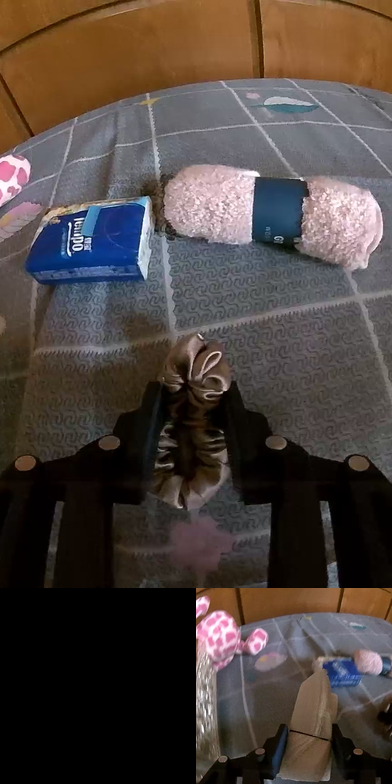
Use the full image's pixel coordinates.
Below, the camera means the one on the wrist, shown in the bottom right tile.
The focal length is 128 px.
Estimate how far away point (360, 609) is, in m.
0.463
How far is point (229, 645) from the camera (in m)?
0.164
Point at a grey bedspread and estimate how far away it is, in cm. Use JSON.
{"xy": [272, 694], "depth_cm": 18.5}
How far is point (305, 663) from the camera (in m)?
0.230
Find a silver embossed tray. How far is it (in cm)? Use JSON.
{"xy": [199, 706], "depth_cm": 9.3}
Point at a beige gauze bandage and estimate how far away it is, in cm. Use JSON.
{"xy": [312, 715], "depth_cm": 10.8}
